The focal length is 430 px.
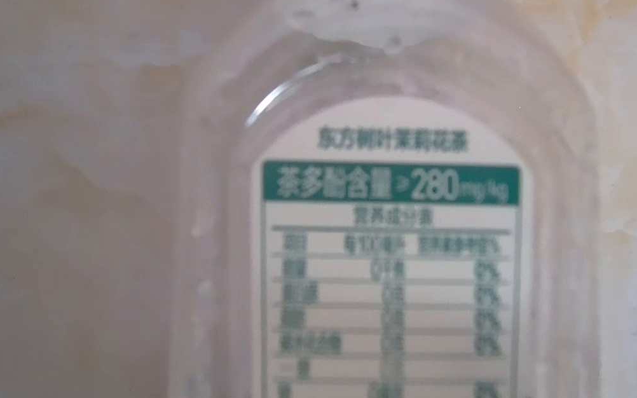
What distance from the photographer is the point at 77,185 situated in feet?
0.33

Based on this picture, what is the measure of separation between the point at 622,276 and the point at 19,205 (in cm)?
15.7

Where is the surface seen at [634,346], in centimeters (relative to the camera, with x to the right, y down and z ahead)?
(9.6, 4.2, 11.8)

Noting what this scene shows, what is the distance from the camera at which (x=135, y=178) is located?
4.04 inches

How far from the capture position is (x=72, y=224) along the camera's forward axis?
10.1 cm

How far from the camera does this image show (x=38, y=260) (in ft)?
0.33

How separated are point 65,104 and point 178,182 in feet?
0.09

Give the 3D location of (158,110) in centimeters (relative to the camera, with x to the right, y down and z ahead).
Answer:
(-3.6, -1.9, 10.3)

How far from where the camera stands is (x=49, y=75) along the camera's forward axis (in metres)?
0.10

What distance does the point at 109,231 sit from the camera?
102 mm

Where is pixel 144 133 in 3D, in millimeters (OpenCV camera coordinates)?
(-39, -14, 103)

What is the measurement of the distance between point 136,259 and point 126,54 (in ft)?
0.14

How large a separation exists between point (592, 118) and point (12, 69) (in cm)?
14.9

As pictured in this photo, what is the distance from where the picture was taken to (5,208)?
3.92 inches

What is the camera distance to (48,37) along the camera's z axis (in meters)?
0.10

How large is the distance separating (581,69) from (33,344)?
154 millimetres

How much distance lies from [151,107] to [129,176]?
0.02m

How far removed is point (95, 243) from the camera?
0.333 feet
